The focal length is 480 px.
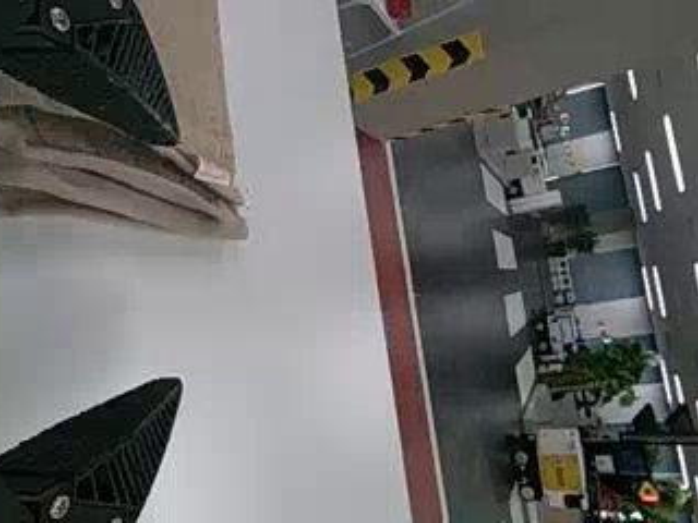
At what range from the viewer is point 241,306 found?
0.33 m

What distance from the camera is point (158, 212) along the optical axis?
0.850 ft

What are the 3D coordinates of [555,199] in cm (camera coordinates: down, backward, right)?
(-112.8, -841.8, 373.4)

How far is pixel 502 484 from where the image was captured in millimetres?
4528

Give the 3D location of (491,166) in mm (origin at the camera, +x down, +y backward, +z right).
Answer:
(-1502, -7396, 2260)

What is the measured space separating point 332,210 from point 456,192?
4651 mm

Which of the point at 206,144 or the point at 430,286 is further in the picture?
the point at 430,286

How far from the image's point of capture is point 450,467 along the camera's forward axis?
3277mm

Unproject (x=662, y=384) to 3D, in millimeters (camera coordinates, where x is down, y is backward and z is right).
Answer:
(3001, -11167, 7617)

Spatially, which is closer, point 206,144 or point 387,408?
point 206,144

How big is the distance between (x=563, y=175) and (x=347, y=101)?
13132 millimetres

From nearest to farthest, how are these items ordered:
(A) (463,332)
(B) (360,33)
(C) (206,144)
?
(C) (206,144) → (B) (360,33) → (A) (463,332)

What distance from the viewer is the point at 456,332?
399.7 cm

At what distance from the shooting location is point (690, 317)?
26.197ft

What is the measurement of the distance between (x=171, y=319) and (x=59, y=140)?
0.355 feet

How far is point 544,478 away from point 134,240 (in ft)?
18.06

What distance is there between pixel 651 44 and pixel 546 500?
14.577ft

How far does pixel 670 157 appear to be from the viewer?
746.5 centimetres

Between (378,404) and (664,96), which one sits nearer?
(378,404)

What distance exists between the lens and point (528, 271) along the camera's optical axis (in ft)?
30.50

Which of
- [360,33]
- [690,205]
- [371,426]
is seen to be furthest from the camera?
[690,205]

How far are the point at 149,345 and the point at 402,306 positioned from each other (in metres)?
2.75

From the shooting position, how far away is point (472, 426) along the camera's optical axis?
3.92 meters
